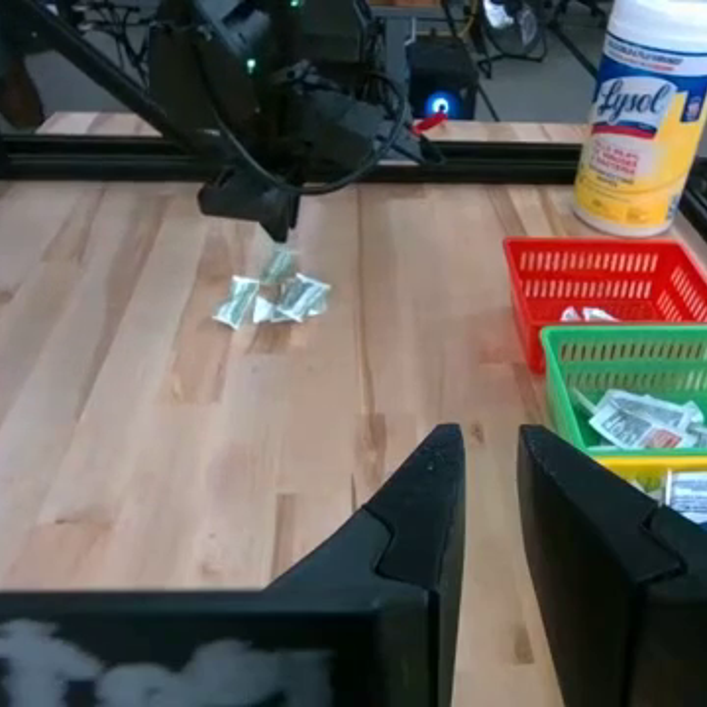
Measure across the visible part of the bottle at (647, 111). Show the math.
Real size ~ 10.3 cm
Edges: (593, 100), (704, 124)
Size in pixels = sqrt((704 - 593)**2 + (124 - 100)**2) = 114 px
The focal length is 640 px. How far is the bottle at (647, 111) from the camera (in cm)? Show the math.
Distance = focal length * real size / size in pixels = 640 * 10.3 / 114 = 57.8 cm
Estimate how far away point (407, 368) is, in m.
0.47
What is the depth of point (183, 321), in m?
0.49
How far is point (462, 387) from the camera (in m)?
0.46
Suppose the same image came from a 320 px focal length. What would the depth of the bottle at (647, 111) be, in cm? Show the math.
Distance = focal length * real size / size in pixels = 320 * 10.3 / 114 = 28.9 cm
